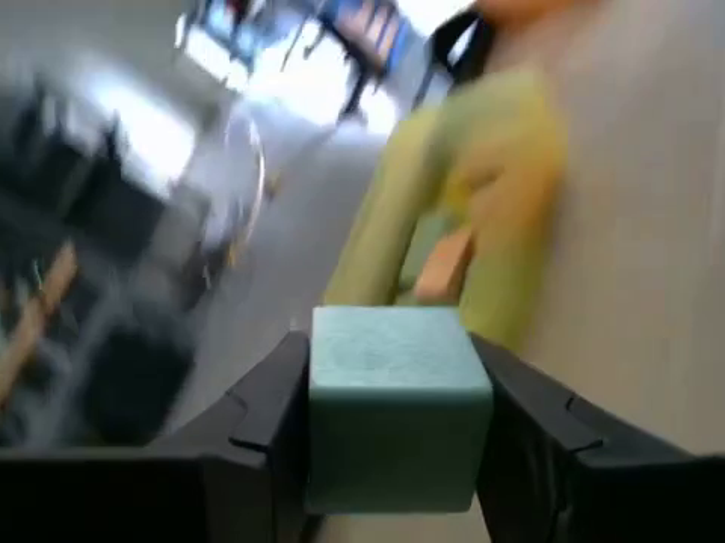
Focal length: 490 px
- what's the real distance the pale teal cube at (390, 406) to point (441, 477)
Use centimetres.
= 2
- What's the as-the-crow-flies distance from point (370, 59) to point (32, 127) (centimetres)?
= 213
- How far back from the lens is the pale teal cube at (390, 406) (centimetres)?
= 8
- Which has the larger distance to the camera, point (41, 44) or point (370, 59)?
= point (41, 44)
